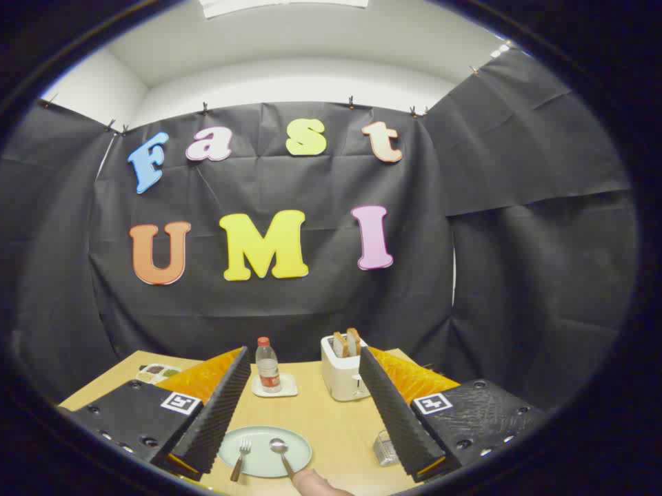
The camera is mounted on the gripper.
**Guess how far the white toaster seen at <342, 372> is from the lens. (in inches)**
Roughly 18.4 inches.

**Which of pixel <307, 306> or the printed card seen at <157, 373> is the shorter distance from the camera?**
The printed card seen at <157, 373>.

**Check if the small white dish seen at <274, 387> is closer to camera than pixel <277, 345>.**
Yep.

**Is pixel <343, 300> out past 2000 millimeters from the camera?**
Nope.

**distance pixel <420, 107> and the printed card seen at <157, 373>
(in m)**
Roughly 2.049 meters.

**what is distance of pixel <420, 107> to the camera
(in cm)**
Roughly 105.2 centimeters.

